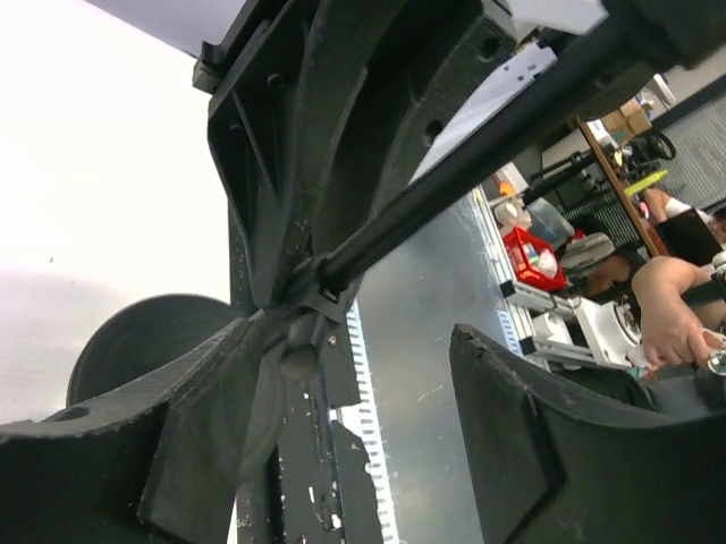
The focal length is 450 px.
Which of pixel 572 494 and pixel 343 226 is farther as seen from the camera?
pixel 343 226

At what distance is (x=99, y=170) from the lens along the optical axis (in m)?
0.40

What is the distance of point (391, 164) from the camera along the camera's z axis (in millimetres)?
160

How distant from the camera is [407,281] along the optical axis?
0.65 m

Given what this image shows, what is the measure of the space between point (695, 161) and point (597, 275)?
1.24 meters

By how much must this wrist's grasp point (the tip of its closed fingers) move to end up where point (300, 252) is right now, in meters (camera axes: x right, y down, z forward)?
(-0.018, -0.026, 0.003)

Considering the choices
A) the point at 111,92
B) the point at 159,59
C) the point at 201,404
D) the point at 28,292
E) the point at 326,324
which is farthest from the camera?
the point at 159,59

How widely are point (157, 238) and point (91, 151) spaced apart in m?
0.10

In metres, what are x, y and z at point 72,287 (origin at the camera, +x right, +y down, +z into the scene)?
(-0.225, 0.010, 0.340)

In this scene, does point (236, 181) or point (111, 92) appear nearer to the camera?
point (236, 181)

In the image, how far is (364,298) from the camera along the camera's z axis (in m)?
0.56

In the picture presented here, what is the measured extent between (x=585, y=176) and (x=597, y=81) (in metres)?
3.46

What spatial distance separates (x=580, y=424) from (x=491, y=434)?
0.04 metres

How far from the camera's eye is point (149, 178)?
43.4 centimetres

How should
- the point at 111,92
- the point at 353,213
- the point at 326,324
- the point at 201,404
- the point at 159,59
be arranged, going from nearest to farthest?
the point at 201,404 → the point at 326,324 → the point at 353,213 → the point at 111,92 → the point at 159,59

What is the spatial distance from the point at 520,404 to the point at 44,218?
15.54 inches

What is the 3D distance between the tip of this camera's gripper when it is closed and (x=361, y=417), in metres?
0.34

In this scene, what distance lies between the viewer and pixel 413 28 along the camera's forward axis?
0.487 feet

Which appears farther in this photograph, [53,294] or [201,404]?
[53,294]

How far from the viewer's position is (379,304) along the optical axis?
579mm

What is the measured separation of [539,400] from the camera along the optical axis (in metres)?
0.08

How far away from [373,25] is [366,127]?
45 mm

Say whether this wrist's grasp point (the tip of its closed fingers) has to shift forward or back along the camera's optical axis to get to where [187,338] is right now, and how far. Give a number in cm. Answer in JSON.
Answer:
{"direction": "forward", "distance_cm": 9.1}

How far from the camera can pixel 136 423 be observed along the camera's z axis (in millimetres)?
66

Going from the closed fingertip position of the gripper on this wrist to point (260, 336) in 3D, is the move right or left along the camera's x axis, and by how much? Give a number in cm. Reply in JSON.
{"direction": "left", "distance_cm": 3.1}

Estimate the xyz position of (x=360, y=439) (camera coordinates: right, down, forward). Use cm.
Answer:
(-0.4, 16.7, 45.1)

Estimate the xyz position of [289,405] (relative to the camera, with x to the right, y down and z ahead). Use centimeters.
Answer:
(-7.0, 12.3, 42.0)
